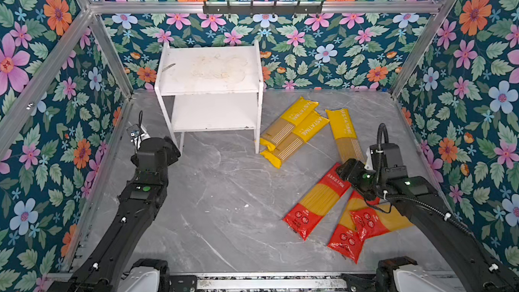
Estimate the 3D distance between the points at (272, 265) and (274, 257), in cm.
2.2
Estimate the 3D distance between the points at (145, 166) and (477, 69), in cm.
96.5
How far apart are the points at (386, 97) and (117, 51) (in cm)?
114.7
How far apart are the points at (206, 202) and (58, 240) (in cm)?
45.0
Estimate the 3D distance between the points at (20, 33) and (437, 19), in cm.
125.3
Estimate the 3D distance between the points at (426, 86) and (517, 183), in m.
0.451
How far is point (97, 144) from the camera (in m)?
1.057
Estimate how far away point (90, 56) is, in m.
1.002
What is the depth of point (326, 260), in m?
0.810
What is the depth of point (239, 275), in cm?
78.5
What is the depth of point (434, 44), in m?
1.016
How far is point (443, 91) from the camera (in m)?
0.972
